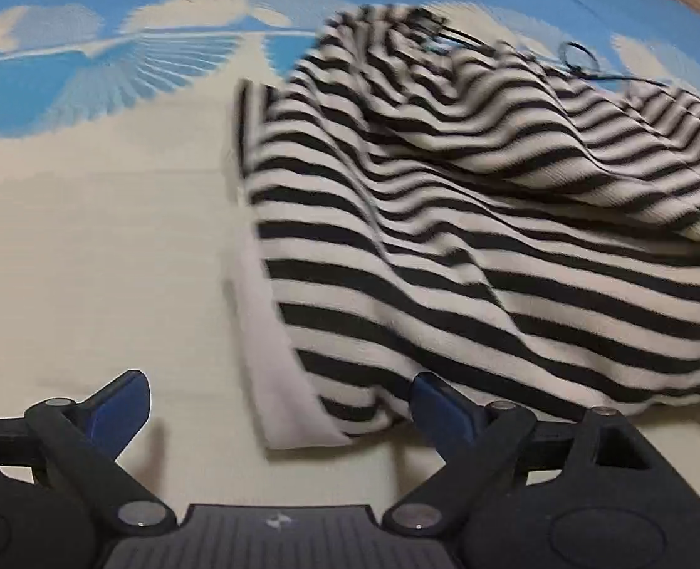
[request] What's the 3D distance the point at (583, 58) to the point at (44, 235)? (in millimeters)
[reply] 583 mm
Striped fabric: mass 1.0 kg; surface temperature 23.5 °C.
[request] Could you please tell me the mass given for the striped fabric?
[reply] The striped fabric's mass is given as 1.0 kg.
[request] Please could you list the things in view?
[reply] Striped fabric, gripper jaws, pale surface, blue patterned area, thin black cord or wire
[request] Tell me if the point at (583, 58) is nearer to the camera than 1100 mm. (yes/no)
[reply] yes
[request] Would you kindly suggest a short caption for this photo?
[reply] A gripper approaching a crumpled striped cloth.
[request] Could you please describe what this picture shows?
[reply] A black and white striped piece of fabric lies crumpled on a pale surface with a blue and white bird-wing pattern behind it, while the dark jaws of a gripper reach in from the bottom.
